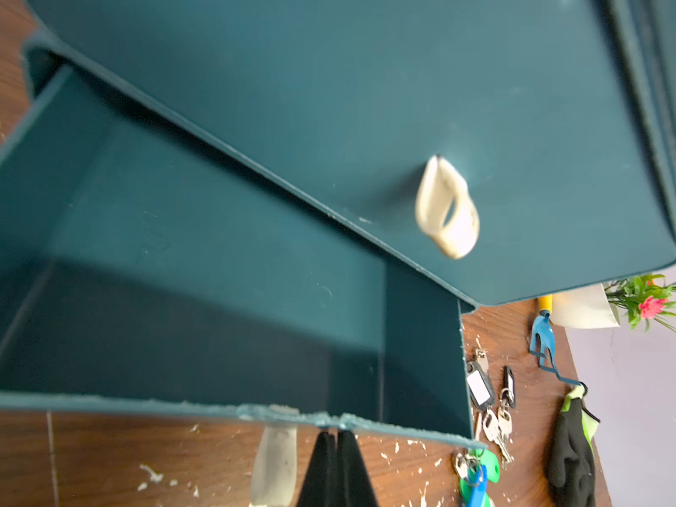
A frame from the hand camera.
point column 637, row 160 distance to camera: 72 mm
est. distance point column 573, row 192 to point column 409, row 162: 47 mm
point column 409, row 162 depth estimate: 80 mm
